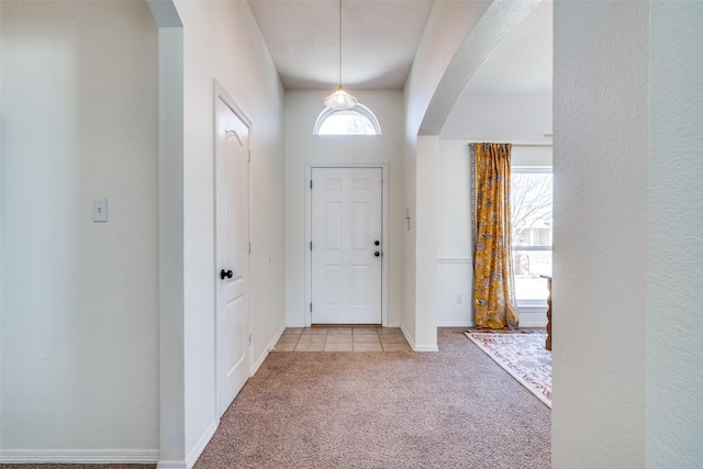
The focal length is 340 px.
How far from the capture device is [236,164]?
233 cm

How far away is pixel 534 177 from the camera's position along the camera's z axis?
168 inches

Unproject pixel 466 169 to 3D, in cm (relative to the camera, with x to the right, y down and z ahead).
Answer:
(143, -81, 417)

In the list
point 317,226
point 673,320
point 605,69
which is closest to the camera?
point 673,320

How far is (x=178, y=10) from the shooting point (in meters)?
1.49

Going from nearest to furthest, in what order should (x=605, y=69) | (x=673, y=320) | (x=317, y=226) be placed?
(x=673, y=320) < (x=605, y=69) < (x=317, y=226)

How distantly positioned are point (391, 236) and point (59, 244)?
124 inches

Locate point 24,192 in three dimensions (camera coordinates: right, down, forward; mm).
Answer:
(-1591, -203, 1633)

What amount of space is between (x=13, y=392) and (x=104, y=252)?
832 mm

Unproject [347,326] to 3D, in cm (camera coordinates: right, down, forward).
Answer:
(-5, 114, 414)

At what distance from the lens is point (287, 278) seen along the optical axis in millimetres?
4160

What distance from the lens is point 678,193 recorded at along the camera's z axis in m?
0.48

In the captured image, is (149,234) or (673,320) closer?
(673,320)

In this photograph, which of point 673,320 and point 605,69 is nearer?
point 673,320

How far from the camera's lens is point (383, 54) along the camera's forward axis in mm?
3301

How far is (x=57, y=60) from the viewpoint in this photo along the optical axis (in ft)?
5.38

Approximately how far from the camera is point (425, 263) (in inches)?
127

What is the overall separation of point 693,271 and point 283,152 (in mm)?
3942

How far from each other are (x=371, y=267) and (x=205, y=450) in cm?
273

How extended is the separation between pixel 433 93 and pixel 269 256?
206 centimetres

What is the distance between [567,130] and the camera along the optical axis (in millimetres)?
916

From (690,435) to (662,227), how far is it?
0.29m

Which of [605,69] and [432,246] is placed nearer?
[605,69]
